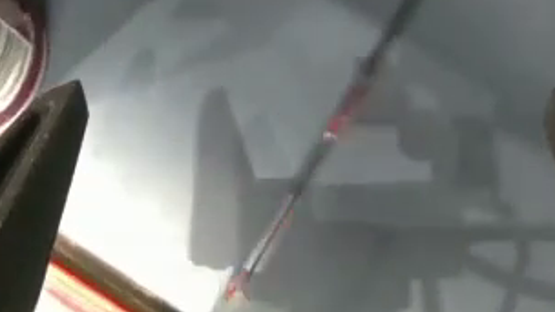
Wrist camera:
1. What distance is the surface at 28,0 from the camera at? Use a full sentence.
From where the picture was taken, the surface at 28,0 is about 20.8 cm away.
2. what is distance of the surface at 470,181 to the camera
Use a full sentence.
The estimated depth of the surface at 470,181 from the camera is 20.8 cm.
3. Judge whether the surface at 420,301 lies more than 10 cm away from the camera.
Yep
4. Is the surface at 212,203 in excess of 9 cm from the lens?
Yep
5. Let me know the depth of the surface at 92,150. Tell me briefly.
The camera depth at the surface at 92,150 is 20.5 cm.
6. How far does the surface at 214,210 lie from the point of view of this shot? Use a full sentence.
Relative to the camera, the surface at 214,210 sits at a depth of 20.2 cm.
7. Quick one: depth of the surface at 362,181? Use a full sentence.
The camera is separated from the surface at 362,181 by 20.6 cm.
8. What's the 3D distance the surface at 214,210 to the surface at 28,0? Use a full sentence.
The estimated distance from the surface at 28,0 to the surface at 214,210 is 10.0 cm.
